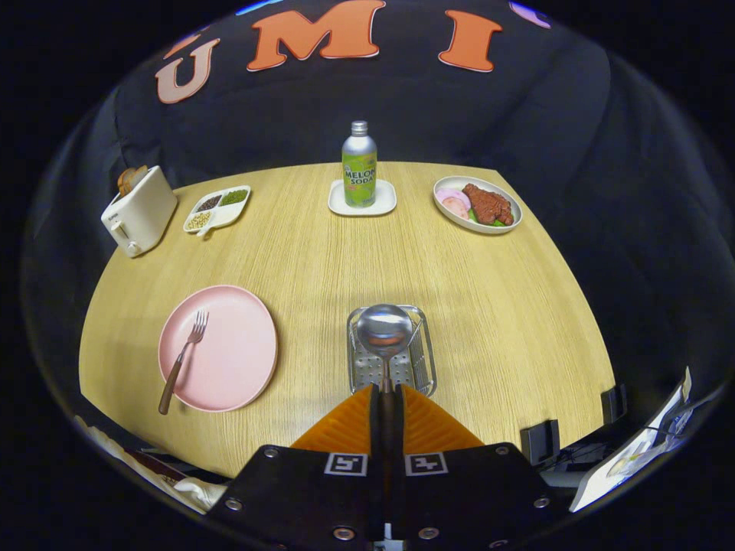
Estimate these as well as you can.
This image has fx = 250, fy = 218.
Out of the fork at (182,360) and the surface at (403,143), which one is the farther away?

surface at (403,143)

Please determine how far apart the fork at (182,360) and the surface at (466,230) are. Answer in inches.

20.5

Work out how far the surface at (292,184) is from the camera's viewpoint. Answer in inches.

21.5

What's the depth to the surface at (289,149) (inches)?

24.8

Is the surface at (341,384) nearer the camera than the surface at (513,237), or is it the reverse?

surface at (341,384)

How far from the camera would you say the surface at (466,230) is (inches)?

16.9

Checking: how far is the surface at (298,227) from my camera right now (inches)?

17.4

